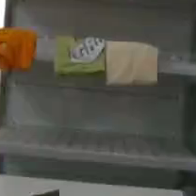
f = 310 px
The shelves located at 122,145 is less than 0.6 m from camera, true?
No.
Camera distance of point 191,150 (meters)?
It's about 1.34 m away.
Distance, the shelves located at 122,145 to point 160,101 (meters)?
The distance is about 0.35 m.
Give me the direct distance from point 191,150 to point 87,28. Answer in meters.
About 0.76 m.
